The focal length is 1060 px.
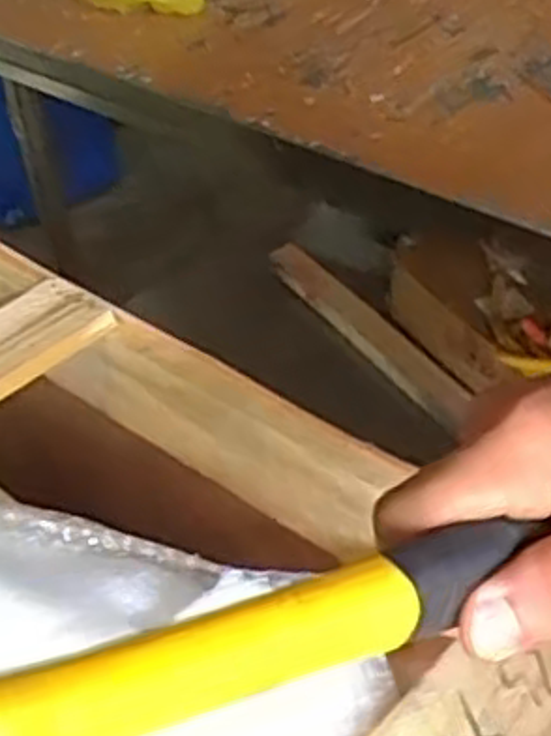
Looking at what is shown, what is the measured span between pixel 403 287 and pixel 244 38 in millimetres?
469

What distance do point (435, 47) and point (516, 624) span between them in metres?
1.032

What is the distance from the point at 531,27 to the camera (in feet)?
3.990

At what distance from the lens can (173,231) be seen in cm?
243.1

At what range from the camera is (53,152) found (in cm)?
212.6

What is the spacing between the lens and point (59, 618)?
0.442 m

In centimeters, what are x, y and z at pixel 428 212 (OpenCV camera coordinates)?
(13.7, -14.0, 94.3)

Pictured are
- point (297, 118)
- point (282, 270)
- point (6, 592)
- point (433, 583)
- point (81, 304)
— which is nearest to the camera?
point (433, 583)

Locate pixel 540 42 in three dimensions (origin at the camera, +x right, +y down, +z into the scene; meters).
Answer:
(0.305, -0.374, 1.180)

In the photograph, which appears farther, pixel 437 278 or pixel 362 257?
pixel 362 257

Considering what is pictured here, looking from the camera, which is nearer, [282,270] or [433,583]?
[433,583]

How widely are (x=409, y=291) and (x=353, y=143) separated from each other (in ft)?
1.838

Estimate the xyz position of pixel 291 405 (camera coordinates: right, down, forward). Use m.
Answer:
(0.009, 0.019, 0.566)

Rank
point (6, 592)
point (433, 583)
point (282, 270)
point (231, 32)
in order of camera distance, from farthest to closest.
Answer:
point (282, 270) → point (231, 32) → point (6, 592) → point (433, 583)

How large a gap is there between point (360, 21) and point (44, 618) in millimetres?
993

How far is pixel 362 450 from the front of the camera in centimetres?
54.2

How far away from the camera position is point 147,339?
0.624 metres

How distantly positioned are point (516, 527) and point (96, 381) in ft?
1.401

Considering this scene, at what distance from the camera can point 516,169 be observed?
960 millimetres

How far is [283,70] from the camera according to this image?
3.851 feet

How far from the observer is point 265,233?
233.9 cm

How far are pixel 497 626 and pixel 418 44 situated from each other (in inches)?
41.08

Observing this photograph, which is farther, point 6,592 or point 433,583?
point 6,592
